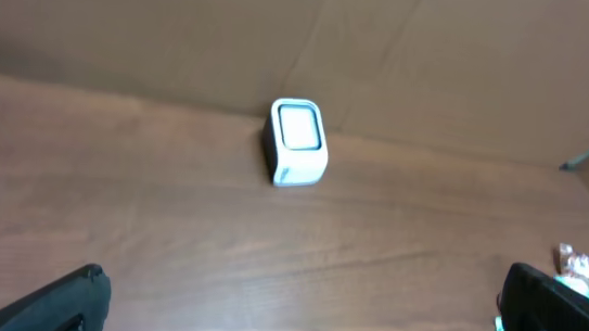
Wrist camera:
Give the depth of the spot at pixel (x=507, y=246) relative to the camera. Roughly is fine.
0.69 meters
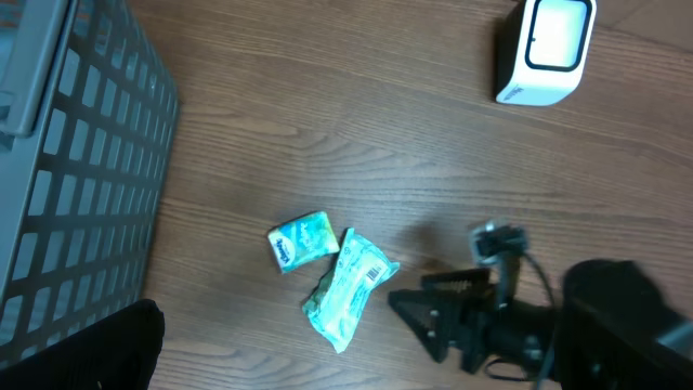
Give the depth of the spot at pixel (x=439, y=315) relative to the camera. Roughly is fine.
0.32 meters
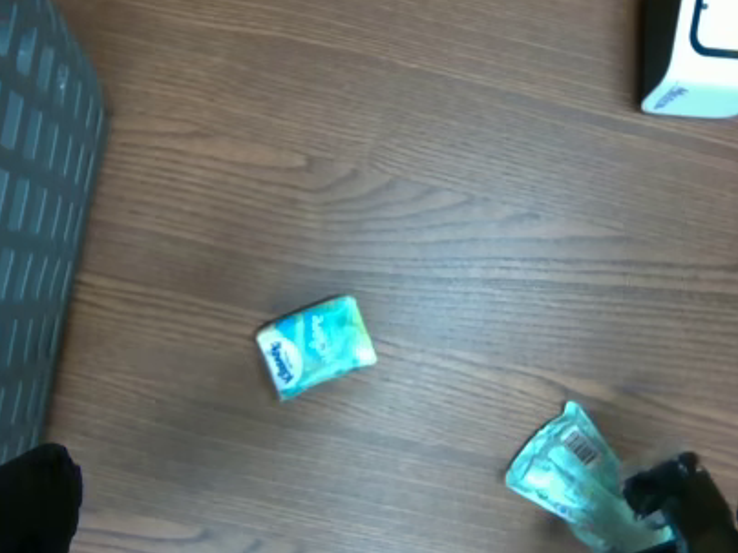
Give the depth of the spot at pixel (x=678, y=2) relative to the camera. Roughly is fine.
0.41 meters
